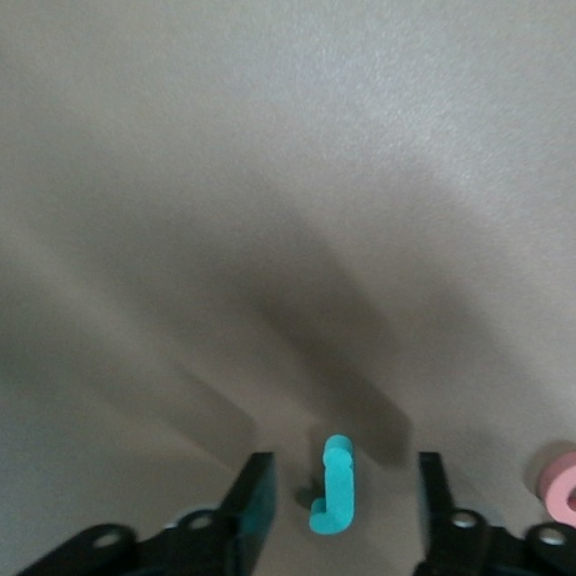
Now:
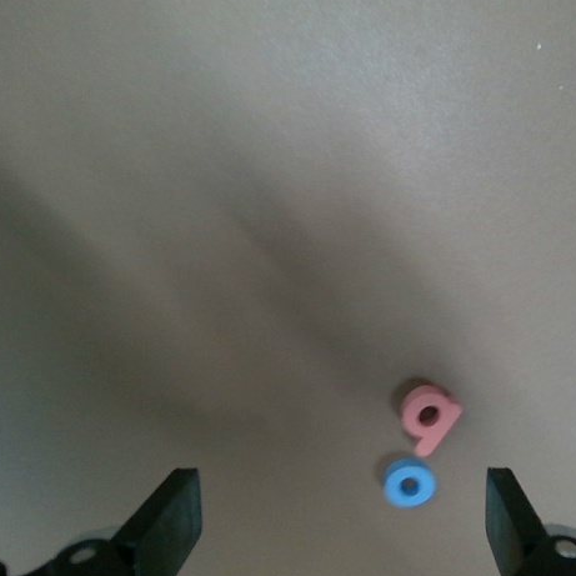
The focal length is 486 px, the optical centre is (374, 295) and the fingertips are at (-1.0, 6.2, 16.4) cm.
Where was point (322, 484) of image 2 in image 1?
out of view
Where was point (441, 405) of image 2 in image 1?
out of view
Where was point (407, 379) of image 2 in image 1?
[548, 443]
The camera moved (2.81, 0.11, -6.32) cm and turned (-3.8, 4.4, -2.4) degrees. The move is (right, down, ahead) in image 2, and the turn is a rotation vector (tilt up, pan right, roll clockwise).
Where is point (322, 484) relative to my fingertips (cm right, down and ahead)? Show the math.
Same point in image 1: out of view, so can't triangulate
Depth by eye ≈ 24.7 cm
Right of the camera = (x - centre x) × depth / focal length = (322 - 374) × 24.7 / 486 = -2.6 cm
Down from the camera = (y - centre y) × depth / focal length = (484 - 295) × 24.7 / 486 = 9.6 cm
From the fingertips = (right, down, depth) - fingertips = (-2.6, 9.6, 24.7) - (-1.0, 6.2, 16.4) = (-1.6, 3.4, 8.3) cm
Would closing now pinch that exact spot? no
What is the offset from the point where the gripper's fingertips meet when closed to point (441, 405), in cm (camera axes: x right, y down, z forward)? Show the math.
Same point in image 1: out of view, so can't triangulate
Depth by eye ≈ 23.1 cm
Right of the camera = (x - centre x) × depth / focal length = (441 - 374) × 23.1 / 486 = 3.2 cm
Down from the camera = (y - centre y) × depth / focal length = (405 - 295) × 23.1 / 486 = 5.2 cm
From the fingertips = (right, down, depth) - fingertips = (3.2, 5.2, 23.1) - (-1.0, 6.2, 16.4) = (4.2, -1.0, 6.7) cm
Would closing now pinch that exact spot? no
